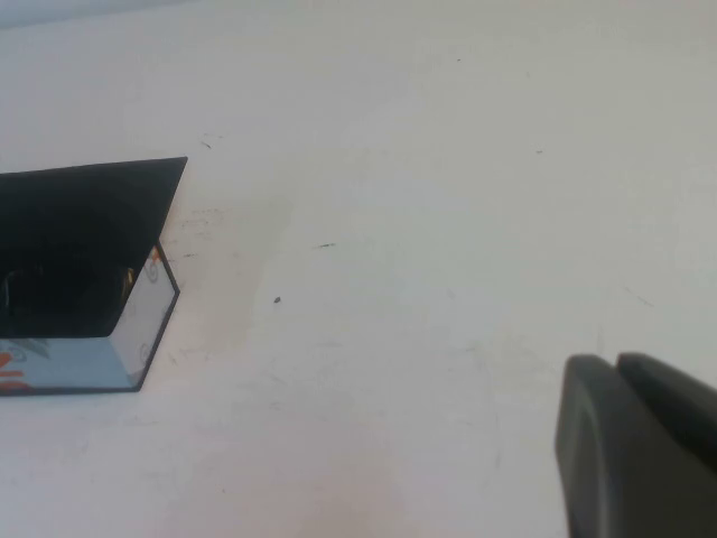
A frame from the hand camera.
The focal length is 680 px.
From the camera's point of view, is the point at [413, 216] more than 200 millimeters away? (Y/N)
Y
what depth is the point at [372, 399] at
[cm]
29.2 centimeters
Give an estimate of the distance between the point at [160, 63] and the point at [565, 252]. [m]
0.411 meters
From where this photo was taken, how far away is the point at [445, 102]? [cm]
47.9 centimeters
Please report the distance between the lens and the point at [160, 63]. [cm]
59.3 centimeters
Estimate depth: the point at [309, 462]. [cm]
27.3 centimeters
